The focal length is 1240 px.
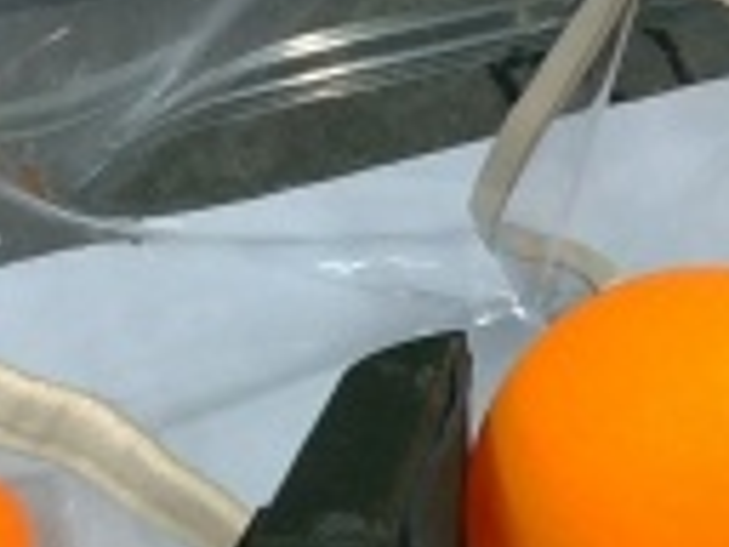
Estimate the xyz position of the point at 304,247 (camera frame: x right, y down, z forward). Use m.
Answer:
(-0.016, -0.007, 0.390)

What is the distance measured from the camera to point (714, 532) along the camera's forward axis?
8.1 centimetres

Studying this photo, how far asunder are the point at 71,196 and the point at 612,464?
0.660 ft

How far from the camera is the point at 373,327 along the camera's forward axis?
0.372 metres

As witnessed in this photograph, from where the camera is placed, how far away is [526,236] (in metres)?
0.346

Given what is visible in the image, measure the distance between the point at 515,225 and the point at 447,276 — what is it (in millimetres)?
50

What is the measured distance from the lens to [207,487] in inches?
5.66

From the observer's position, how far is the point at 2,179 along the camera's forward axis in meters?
0.255

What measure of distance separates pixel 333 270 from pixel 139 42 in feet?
0.494

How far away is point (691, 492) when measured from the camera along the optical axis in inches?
3.25

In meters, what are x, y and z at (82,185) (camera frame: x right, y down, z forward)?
(-0.055, -0.017, 0.268)

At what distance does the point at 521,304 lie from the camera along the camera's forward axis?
1.228ft

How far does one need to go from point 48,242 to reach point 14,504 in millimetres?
98

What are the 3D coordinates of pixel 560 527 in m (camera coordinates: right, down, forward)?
(0.014, 0.018, 0.087)

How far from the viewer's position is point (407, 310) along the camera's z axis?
1.230 ft

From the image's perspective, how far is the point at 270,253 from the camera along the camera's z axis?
1.272ft

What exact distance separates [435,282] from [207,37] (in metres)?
0.148
